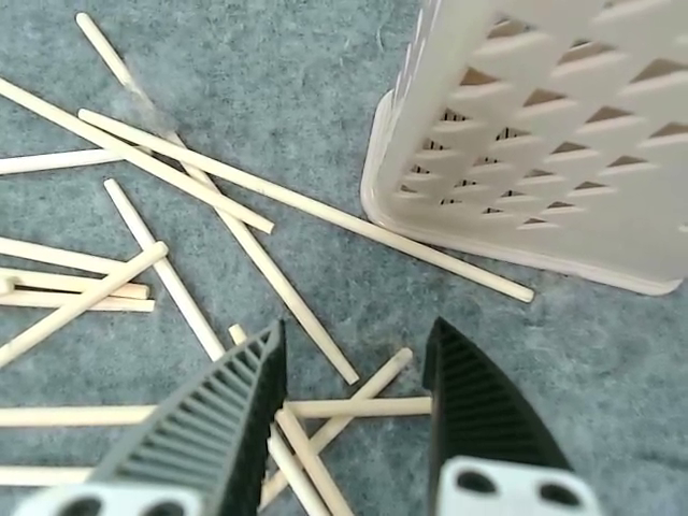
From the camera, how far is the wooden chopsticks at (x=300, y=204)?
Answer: Close to 20.9 centimeters.
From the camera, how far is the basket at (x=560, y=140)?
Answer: Close to 13.3 centimeters.
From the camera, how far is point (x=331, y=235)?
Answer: Close to 20.9 centimeters.
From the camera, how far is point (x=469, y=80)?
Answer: Close to 12.3 centimeters.
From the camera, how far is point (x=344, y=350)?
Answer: Close to 19.5 centimeters.
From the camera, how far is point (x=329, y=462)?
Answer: Close to 18.3 centimeters.
